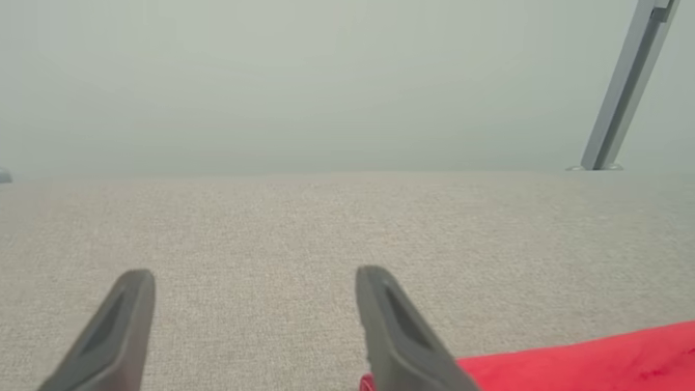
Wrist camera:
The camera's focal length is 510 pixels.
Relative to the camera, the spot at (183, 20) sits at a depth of 69.4cm.
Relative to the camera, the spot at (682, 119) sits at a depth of 92.9cm.
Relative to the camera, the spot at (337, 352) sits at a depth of 27.4cm.
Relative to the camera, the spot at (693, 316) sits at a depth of 34.0cm.
